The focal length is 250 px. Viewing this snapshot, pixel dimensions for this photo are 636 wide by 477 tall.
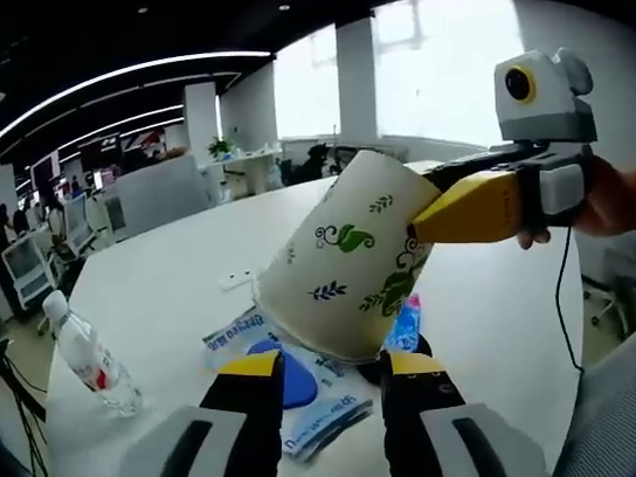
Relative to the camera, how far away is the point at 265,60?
3.793m

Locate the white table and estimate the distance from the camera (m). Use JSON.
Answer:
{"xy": [159, 298], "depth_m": 0.416}

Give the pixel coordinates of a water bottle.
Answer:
(84, 364)

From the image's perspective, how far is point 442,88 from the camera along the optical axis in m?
1.901

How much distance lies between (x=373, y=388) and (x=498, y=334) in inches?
8.14

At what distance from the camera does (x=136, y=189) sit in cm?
92.7

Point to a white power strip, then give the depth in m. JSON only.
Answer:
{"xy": [236, 276], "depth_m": 0.477}

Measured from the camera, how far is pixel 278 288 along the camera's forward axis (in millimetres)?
105

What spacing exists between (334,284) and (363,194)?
0.037m

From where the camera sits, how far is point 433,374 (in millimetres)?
82

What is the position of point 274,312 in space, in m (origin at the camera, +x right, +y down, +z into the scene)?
(-0.019, 0.032, 0.104)

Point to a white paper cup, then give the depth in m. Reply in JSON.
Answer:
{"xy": [352, 264], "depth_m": 0.094}

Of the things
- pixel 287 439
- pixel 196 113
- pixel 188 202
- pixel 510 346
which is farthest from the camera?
pixel 196 113

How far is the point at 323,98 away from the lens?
10.447 feet

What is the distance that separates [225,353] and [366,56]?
318.3 centimetres

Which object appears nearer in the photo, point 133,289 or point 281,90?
point 133,289

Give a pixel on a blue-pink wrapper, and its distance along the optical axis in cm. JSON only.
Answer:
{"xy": [403, 323], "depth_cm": 28.4}

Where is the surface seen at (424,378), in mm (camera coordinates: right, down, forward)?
(42, 55, 80)

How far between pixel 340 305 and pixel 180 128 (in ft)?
22.134

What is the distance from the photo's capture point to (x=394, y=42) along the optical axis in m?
2.055

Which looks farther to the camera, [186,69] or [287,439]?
[186,69]

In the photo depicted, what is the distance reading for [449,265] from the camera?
0.451m

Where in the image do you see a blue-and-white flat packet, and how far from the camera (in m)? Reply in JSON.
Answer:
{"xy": [319, 406], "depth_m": 0.218}
